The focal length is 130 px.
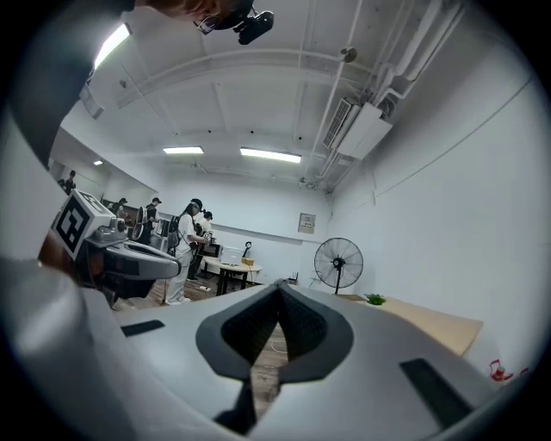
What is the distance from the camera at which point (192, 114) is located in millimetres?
2015

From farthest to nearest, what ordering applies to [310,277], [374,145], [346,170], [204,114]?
[310,277]
[346,170]
[204,114]
[374,145]

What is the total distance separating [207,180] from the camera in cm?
370.4

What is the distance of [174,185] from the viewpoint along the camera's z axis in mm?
3652

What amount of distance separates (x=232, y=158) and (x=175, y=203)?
93.93 inches

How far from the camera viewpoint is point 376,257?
1.575 meters

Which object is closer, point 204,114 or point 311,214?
point 204,114

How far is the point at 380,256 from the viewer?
4.952 feet

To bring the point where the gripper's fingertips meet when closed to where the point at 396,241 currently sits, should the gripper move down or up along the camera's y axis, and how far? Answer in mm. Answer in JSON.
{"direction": "down", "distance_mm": 212}

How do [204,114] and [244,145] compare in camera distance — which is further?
[244,145]

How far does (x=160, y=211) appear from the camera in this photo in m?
3.490

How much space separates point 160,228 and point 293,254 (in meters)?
3.903

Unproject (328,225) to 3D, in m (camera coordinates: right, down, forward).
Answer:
(1.445, 0.145, 3.567)

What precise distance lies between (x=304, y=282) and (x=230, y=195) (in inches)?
127.14

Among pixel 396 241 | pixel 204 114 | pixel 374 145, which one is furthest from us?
pixel 204 114

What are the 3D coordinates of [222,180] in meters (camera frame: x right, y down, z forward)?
(-1.695, -1.219, 3.712)

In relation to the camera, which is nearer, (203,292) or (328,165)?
(203,292)

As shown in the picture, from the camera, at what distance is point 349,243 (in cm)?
180.0

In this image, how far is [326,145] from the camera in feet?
6.495

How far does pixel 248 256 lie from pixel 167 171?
4121 mm

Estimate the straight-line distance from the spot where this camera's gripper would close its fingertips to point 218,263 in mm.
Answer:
1841

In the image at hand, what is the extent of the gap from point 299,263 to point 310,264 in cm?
30.5

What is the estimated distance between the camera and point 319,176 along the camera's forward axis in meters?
3.090

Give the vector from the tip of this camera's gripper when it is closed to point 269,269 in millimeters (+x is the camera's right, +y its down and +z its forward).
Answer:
(-229, 1263, 3245)

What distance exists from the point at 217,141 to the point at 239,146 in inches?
23.48

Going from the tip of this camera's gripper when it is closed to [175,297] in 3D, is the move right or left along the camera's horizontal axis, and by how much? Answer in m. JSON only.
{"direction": "left", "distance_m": 1.451}

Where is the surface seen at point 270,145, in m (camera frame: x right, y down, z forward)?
(-0.165, -1.722, 2.771)
